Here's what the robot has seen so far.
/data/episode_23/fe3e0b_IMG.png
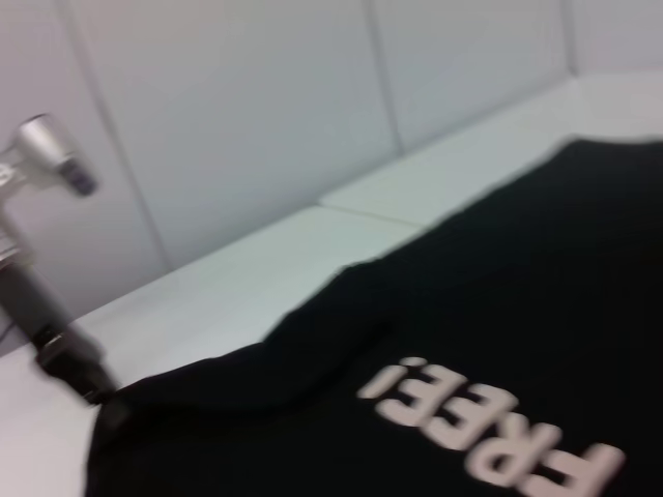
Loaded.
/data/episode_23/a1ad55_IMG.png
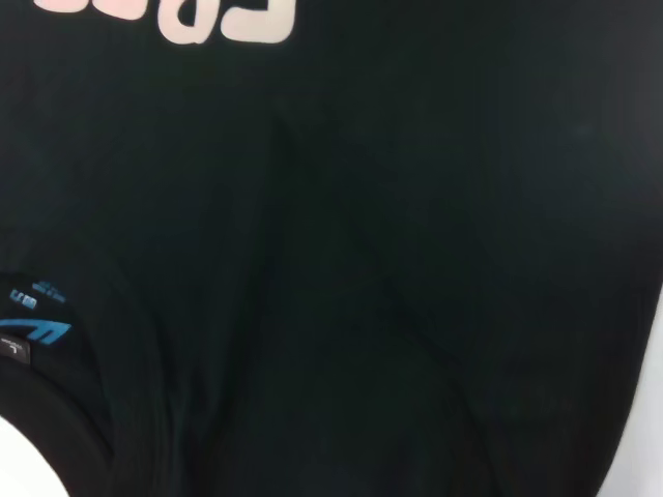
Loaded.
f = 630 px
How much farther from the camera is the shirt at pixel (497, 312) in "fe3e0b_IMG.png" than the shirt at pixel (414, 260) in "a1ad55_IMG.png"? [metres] 0.269 m
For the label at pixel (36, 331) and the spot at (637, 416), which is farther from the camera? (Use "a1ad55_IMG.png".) the label at pixel (36, 331)
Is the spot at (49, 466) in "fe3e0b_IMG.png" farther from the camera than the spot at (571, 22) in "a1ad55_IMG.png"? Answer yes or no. yes
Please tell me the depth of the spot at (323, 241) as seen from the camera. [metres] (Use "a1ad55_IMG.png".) 0.235 m
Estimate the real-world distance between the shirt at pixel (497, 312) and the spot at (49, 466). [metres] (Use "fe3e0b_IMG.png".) 0.369 m
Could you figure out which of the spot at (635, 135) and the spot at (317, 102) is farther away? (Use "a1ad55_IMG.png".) the spot at (317, 102)
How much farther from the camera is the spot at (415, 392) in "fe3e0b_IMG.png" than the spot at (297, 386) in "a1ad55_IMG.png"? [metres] 0.196 m
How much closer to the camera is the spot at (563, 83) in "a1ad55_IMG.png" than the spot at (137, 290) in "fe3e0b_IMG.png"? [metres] 0.583 m
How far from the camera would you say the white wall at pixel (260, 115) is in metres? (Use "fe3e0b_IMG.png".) 0.887 m
